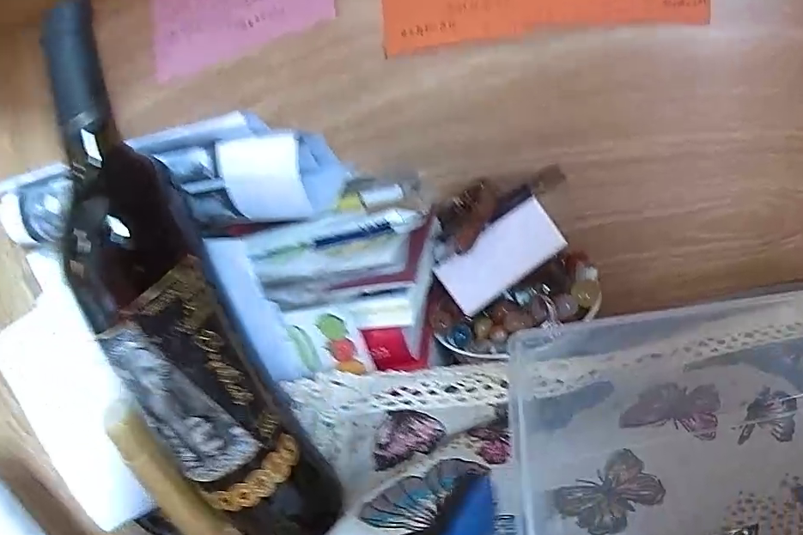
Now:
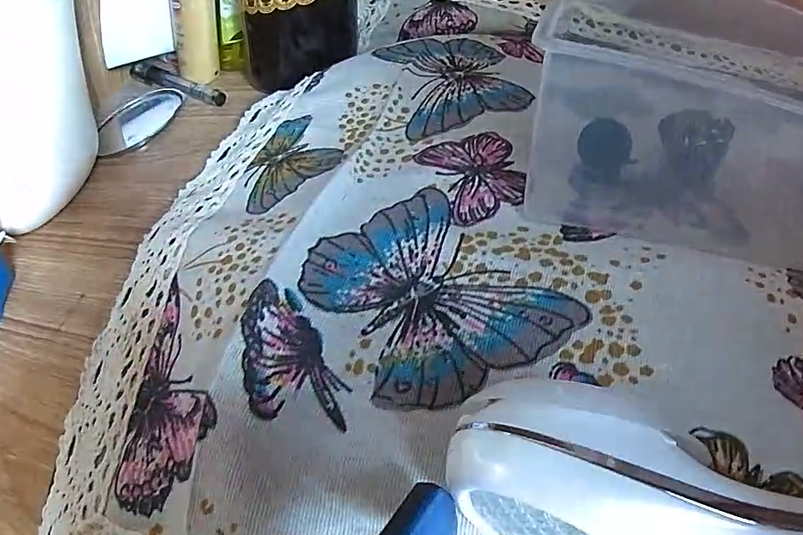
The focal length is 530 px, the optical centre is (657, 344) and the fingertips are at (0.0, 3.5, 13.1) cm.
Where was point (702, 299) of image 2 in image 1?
out of view
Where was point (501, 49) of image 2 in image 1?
[482, 458]
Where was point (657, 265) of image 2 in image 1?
out of view
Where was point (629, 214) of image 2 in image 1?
out of view
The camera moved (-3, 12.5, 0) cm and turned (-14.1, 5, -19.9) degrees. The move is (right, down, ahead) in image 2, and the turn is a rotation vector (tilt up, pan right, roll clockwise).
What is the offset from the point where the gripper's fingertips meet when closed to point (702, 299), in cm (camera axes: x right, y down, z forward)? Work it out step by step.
Same point in image 1: out of view, so can't triangulate
Estimated depth ≈ 19.0 cm
Right of the camera = (x - centre x) · depth / focal length = (702 - 657) · 19.0 / 530 = 1.6 cm
Down from the camera = (y - centre y) · depth / focal length = (299 - 344) · 19.0 / 530 = -1.6 cm
Offset = (right, down, depth) - fingertips = (1.6, -1.6, 19.0) - (0.0, 3.5, 13.1) = (1.6, -5.1, 5.9) cm
Between the fingers? no
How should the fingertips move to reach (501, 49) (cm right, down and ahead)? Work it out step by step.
Same point in image 1: (482, 458)
Lens distortion: too large to triangulate
Estimated depth ≈ 25.6 cm
Right of the camera ≈ -8.8 cm
Down from the camera ≈ -16.6 cm
Offset = (right, down, depth) - fingertips = (-8.8, -16.6, 25.6) - (0.0, 3.5, 13.1) = (-8.8, -20.1, 12.5) cm
Between the fingers? no
